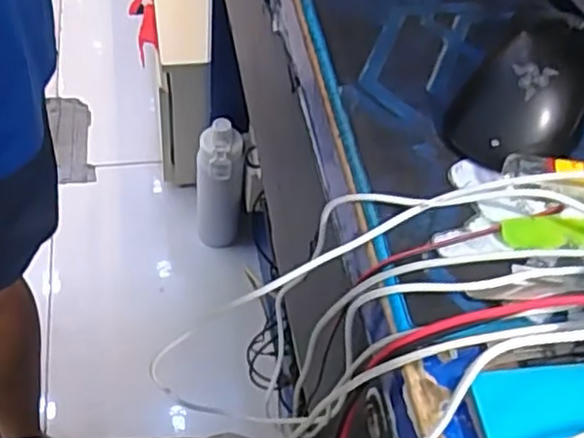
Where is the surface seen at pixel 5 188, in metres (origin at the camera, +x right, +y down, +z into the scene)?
(-0.241, -0.026, 0.569)

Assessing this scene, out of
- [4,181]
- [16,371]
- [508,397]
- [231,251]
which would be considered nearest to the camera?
[508,397]

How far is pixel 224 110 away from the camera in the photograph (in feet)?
3.871

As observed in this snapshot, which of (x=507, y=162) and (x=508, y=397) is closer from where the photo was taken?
(x=508, y=397)

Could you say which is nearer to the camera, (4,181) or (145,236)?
(4,181)

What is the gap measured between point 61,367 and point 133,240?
12.46 inches

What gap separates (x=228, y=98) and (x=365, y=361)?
880 mm

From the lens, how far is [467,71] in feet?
1.464

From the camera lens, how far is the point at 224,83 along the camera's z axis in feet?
3.785

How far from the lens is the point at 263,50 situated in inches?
42.12

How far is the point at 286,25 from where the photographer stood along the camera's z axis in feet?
1.744

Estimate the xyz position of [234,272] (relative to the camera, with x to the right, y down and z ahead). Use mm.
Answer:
(-104, 97, 1263)

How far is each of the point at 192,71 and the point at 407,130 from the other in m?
0.824

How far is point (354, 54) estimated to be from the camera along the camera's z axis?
456 millimetres

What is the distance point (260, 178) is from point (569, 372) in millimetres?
873

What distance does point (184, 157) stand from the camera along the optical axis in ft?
4.417

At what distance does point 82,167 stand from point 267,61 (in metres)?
0.568

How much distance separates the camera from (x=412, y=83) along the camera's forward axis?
0.438m

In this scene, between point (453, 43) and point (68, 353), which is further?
point (68, 353)

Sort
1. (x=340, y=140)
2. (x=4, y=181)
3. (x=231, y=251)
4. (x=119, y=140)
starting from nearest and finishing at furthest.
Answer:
(x=340, y=140)
(x=4, y=181)
(x=231, y=251)
(x=119, y=140)

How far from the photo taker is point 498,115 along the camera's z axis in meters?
0.430

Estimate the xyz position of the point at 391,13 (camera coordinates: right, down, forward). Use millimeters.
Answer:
(64, -135, 482)

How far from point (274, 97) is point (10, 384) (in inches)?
23.27
